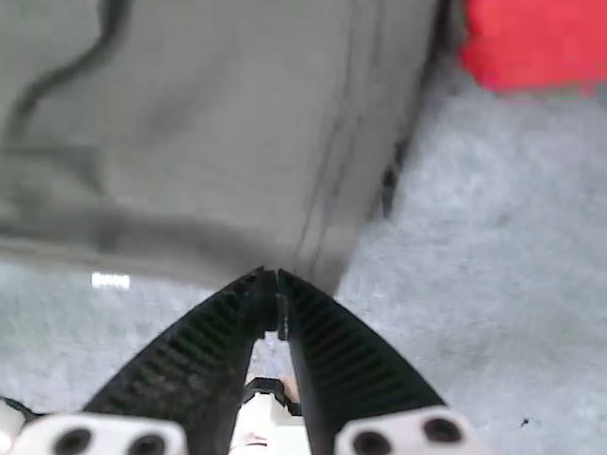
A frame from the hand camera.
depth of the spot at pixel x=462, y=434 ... 7.6 cm
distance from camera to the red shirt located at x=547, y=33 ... 9.1 cm
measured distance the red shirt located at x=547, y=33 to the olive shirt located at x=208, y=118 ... 9.9 cm
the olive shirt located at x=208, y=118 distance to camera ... 14.9 cm
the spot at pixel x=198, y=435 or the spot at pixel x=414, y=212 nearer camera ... the spot at pixel x=198, y=435
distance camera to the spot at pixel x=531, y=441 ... 27.1 cm
